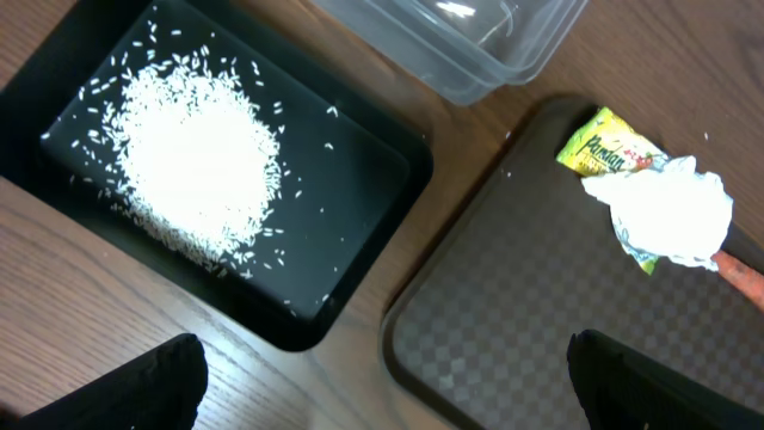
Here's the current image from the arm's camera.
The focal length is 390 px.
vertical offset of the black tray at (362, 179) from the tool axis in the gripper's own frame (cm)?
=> down: 4.4
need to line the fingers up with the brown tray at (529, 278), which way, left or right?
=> right
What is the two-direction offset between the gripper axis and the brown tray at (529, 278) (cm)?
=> right: 12.7; down: 12.7
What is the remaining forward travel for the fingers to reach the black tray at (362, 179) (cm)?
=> 23.4
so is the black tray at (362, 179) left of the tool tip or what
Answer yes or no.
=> yes
